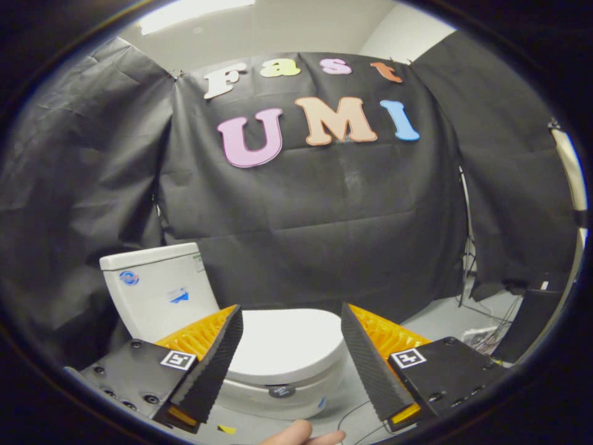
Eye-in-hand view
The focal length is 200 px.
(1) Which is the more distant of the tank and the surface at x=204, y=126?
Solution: The surface at x=204, y=126 is farther.
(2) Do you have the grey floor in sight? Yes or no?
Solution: Yes
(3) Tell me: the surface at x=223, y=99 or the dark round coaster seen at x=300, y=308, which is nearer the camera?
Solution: I don't see the dark round coaster anywhere in the frame.
